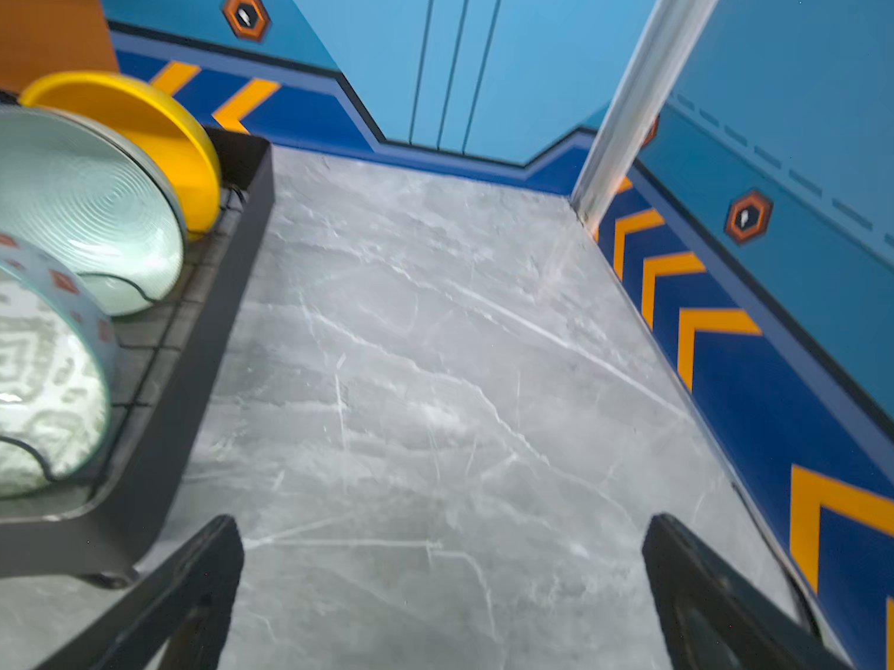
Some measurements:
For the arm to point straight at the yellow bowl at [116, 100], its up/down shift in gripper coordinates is 8.5 centimetres up.
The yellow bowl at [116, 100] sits 31.0 centimetres from the gripper's fingertips.
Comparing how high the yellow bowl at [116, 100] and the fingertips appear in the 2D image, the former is higher.
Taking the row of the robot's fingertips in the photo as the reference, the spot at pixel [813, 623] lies below it.
